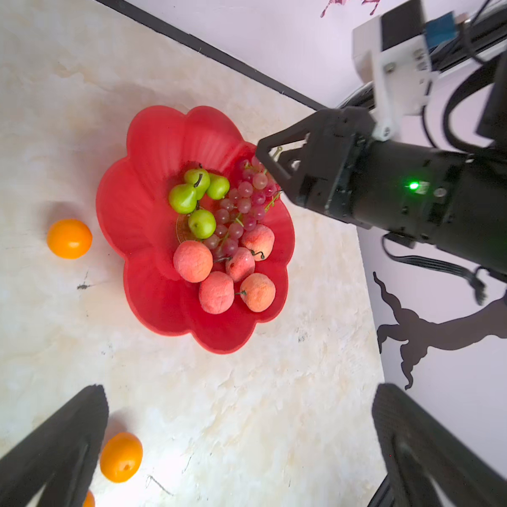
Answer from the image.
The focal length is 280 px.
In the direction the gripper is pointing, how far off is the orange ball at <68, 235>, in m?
0.148 m
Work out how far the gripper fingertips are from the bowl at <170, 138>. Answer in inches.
10.7 in
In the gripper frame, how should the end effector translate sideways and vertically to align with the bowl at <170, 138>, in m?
left by 0.069 m and up by 0.044 m
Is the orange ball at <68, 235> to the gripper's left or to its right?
left
